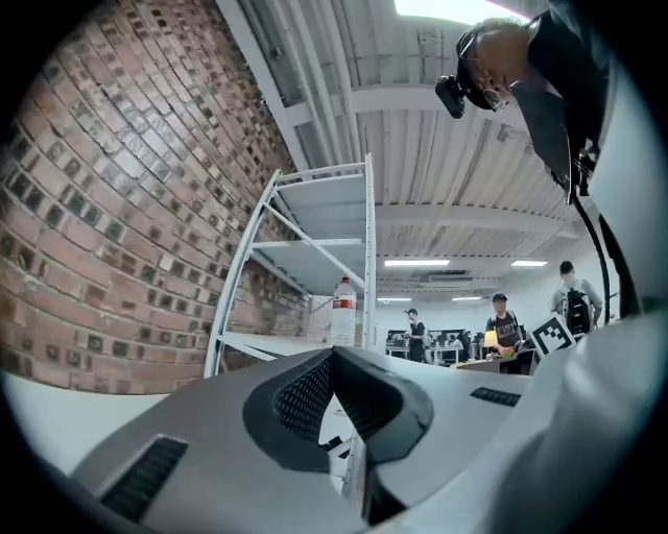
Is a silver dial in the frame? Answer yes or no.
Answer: no
Seen from the camera, which is farther off, the surface at (375, 190) or the surface at (456, 142)?
Answer: the surface at (375, 190)
Locate the bottle and estimate the distance from the camera (m). Don't guess: give "absent" if it isn't shown.
Answer: (341, 310), 0.66 meters
